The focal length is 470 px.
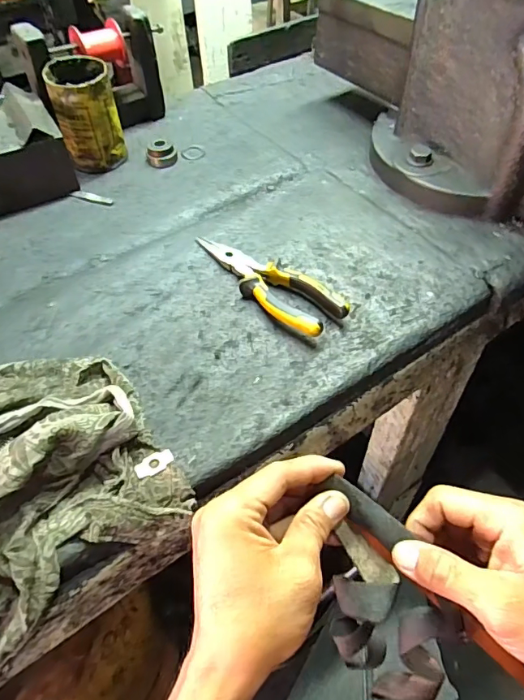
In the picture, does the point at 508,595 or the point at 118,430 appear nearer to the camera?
the point at 508,595

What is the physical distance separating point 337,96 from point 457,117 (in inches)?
11.42

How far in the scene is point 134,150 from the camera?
66.3 cm

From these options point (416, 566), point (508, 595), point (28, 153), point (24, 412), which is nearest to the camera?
point (508, 595)

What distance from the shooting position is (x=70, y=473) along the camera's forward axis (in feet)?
1.20

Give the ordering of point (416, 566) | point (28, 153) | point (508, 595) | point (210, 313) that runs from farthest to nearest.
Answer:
point (28, 153), point (210, 313), point (416, 566), point (508, 595)

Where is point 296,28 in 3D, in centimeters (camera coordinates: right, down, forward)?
(6.0, -55.8, 81.8)

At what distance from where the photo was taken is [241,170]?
2.060 ft

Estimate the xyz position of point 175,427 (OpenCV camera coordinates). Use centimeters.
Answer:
(-7.5, 6.7, 41.0)

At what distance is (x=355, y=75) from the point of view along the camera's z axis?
0.65 metres

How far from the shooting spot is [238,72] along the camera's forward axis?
0.81 meters

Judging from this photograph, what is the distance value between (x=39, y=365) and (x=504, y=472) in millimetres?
1208

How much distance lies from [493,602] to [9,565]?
1.008ft

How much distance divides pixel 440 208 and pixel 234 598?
0.48m

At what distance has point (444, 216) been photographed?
0.55m

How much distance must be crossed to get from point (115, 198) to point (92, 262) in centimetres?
11.8

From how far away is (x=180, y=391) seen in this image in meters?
0.43

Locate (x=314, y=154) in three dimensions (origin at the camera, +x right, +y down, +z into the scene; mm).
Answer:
(73, -273, 659)

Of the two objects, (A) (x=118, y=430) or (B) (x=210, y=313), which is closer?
(A) (x=118, y=430)

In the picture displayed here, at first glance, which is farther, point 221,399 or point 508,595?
point 221,399

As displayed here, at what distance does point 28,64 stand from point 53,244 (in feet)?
0.74

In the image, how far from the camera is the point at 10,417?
393 millimetres

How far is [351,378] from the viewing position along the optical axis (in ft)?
1.40
